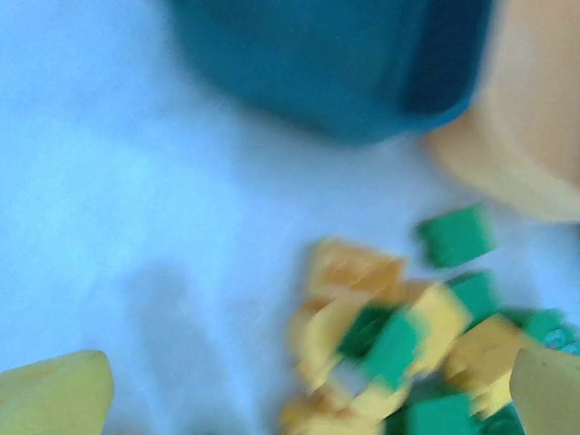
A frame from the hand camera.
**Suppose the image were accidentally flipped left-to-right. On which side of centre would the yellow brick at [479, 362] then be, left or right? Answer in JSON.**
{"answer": "left"}

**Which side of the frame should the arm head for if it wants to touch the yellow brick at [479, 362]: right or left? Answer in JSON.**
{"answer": "right"}

